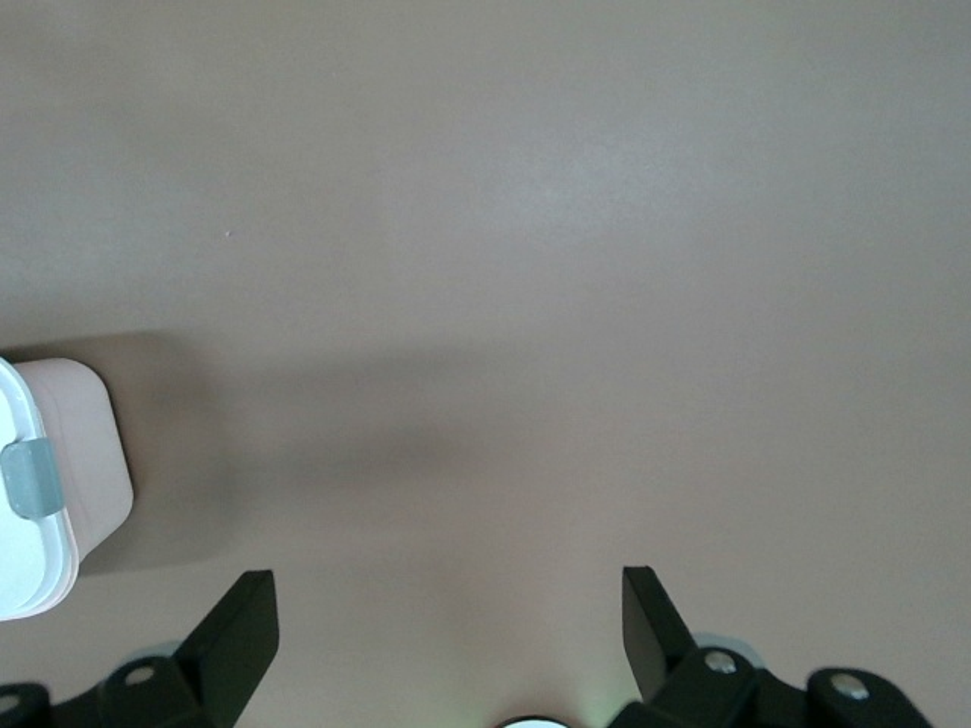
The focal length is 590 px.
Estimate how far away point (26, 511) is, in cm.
46.7
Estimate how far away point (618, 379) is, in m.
0.607
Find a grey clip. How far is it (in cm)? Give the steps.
Pixel: (28, 466)
Endpoints: (22, 442), (40, 517)
Size in the image = √((40 - 22)² + (517 - 442)²) = 77 px
Actual size ≈ 6.2 cm
Depth = focal length · actual size / size in the image = 590 · 6.2 / 77 = 47.5 cm
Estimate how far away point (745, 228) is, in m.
0.576
